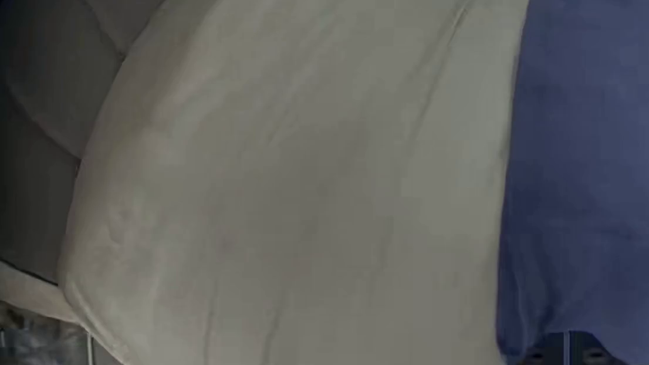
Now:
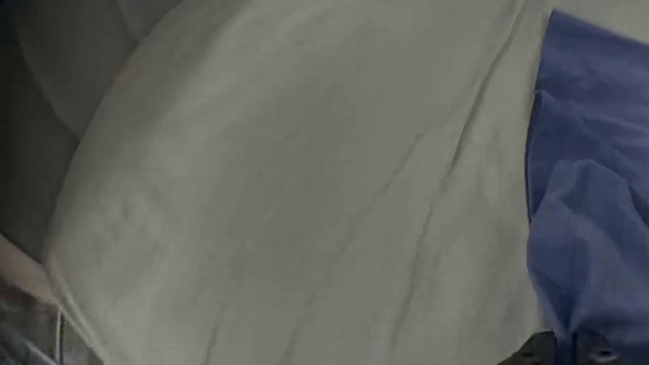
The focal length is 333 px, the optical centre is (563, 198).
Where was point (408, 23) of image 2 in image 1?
out of view
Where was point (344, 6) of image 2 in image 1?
out of view
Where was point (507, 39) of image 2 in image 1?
out of view
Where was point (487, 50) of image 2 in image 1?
out of view
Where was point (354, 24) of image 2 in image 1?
out of view
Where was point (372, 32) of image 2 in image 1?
out of view
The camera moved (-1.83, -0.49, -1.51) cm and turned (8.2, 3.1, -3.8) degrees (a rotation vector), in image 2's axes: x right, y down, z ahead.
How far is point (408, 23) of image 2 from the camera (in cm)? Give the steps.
In image 1: out of view, so can't triangulate
Depth by eye ≈ 21.7 cm
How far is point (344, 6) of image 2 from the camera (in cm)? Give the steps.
In image 1: out of view, so can't triangulate
Depth by eye ≈ 21.0 cm
